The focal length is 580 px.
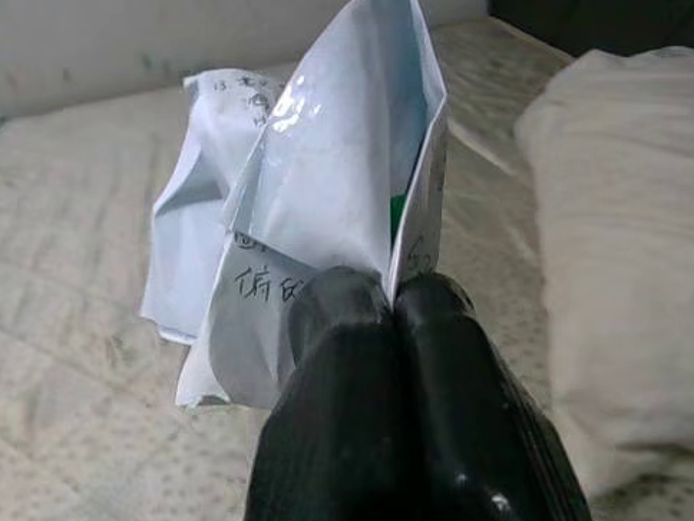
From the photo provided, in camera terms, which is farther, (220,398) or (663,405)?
(663,405)

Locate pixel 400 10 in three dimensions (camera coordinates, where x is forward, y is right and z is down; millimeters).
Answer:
(116, 11, -49)

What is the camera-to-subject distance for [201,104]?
0.450ft

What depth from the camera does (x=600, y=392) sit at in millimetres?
440

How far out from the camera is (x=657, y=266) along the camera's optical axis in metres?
0.465

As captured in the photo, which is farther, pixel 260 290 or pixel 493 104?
pixel 493 104

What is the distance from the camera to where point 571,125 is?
2.228ft

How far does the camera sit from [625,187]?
544mm

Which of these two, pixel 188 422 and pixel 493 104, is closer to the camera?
pixel 188 422

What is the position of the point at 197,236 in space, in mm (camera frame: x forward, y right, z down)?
(138, -36, -6)

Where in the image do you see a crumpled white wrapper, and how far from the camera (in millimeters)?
(294, 205), 112 millimeters

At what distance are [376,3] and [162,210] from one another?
0.071 meters

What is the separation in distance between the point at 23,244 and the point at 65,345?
28.4 centimetres

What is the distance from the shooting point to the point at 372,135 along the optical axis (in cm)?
10.8

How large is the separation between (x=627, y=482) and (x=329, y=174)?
45.0 cm

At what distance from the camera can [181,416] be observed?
1.841ft

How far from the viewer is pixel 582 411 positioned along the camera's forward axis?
44.6 centimetres

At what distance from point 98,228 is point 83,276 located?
12.3cm
